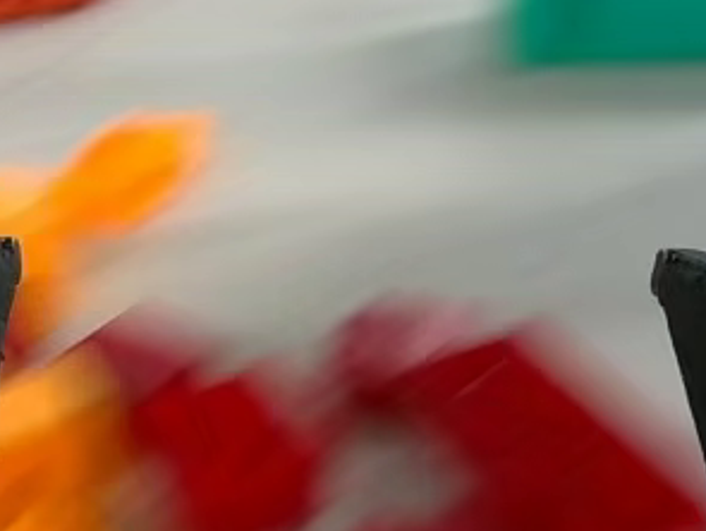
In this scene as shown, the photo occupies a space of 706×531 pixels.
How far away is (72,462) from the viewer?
7.00 inches

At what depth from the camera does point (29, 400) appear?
0.177m

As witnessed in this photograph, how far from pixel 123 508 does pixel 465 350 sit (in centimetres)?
7.7

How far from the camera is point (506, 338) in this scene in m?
0.201

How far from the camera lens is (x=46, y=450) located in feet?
0.564

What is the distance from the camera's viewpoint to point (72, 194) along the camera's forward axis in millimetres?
293

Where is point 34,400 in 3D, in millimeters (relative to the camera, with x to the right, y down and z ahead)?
(-61, 26, 177)

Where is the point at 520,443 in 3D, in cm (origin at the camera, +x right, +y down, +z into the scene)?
(3.0, 3.2, 17.7)

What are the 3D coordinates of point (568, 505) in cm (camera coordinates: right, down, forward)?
(3.6, 4.0, 16.4)

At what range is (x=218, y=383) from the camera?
0.198m

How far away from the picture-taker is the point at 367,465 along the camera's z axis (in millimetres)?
201

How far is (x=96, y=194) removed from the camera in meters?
0.296

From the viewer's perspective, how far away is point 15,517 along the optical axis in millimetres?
164
